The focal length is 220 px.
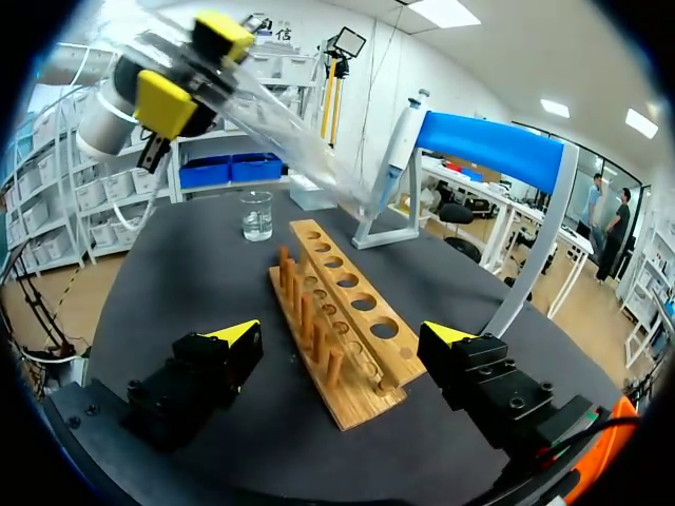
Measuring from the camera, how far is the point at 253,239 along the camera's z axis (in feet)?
1.321

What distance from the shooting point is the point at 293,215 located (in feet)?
1.724

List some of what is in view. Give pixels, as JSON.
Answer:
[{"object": "beaker", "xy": [255, 216]}]

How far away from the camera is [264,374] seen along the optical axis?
7.33 inches

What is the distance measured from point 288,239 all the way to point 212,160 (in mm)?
1907

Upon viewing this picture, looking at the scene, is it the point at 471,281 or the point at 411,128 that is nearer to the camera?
the point at 411,128

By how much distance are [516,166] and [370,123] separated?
8.629 feet

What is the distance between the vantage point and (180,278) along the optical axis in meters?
0.284

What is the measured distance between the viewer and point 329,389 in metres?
0.170

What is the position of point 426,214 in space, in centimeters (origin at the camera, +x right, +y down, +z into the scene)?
(93.6, -35.1, 233.2)

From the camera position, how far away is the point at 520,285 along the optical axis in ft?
0.595

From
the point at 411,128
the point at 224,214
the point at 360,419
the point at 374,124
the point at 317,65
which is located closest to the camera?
the point at 360,419

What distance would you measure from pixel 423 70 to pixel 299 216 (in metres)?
3.275

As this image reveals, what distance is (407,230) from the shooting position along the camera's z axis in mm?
481

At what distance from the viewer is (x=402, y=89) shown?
2339 millimetres

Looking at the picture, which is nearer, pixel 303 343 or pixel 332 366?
pixel 332 366

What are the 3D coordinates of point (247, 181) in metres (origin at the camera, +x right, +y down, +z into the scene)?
(-0.746, -0.506, 1.590)

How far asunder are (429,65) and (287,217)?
344.0cm
